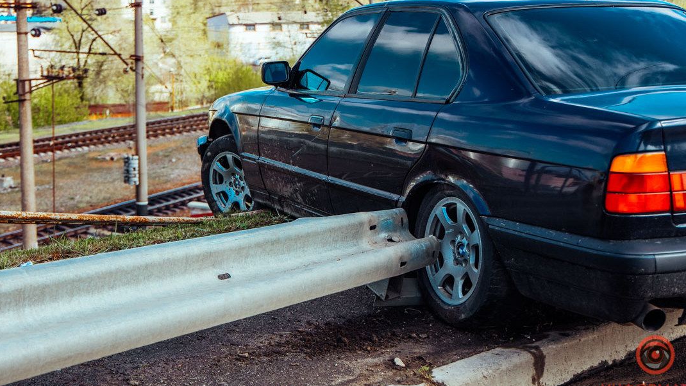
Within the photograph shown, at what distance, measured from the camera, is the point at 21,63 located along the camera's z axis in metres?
23.3

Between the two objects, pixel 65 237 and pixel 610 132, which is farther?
pixel 65 237

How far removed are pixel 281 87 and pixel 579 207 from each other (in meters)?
2.93

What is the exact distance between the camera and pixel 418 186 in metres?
4.25

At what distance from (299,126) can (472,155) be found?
1729 mm

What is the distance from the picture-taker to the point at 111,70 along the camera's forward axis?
57.3 meters

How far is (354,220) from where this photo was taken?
13.6 feet

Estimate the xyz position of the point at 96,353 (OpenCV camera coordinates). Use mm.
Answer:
(-833, 542, 2915)

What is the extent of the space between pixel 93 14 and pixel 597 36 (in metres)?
60.6

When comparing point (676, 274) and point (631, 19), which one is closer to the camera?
point (676, 274)

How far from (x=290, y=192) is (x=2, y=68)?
2430 inches

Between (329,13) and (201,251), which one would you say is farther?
(329,13)

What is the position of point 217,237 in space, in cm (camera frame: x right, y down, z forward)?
(-53, 19, 367)

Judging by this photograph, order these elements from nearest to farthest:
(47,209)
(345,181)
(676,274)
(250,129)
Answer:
(676,274)
(345,181)
(250,129)
(47,209)

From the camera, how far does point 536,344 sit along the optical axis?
374 centimetres

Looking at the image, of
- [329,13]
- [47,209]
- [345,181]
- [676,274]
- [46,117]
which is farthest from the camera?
[329,13]

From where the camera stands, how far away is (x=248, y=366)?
12.0ft

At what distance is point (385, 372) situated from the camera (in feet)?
11.8

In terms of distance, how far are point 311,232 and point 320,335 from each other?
50 cm

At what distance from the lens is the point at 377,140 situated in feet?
14.9

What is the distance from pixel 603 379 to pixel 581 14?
1.79 metres

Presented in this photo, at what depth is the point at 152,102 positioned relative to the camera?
59482 mm

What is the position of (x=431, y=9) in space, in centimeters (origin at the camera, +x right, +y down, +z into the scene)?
(47, -97, 454)
